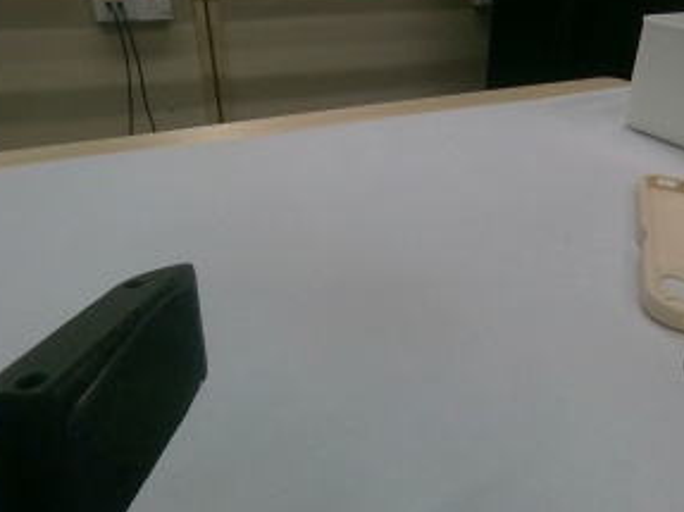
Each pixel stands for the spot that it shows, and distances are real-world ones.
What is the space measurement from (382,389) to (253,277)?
3.79 inches

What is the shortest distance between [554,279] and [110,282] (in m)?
0.22

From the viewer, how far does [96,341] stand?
0.07 m

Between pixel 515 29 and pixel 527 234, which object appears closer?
pixel 527 234

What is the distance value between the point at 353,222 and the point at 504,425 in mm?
158

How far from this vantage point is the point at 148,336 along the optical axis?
75 mm

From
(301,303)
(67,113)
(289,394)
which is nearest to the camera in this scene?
(289,394)

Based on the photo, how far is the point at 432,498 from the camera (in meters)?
0.16

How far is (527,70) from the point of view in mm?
1417

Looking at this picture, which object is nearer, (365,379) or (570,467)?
(570,467)

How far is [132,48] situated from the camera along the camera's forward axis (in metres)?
1.32

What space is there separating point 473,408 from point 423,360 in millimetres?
31

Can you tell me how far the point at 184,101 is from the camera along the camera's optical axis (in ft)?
4.75

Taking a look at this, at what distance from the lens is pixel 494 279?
0.26m

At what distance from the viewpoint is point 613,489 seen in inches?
6.41

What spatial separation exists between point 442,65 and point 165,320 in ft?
6.03

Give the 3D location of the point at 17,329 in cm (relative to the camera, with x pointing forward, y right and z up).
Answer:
(23.5, -13.7, -3.2)

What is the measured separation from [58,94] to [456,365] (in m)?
1.38

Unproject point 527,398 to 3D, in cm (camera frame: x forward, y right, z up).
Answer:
(19.6, 7.3, -5.6)

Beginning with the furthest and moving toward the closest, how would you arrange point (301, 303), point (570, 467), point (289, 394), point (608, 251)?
1. point (608, 251)
2. point (301, 303)
3. point (289, 394)
4. point (570, 467)

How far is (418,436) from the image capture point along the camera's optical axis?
18.4cm

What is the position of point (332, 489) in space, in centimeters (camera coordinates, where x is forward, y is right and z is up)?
(16.8, -0.3, -7.5)

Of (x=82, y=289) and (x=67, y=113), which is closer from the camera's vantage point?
(x=82, y=289)
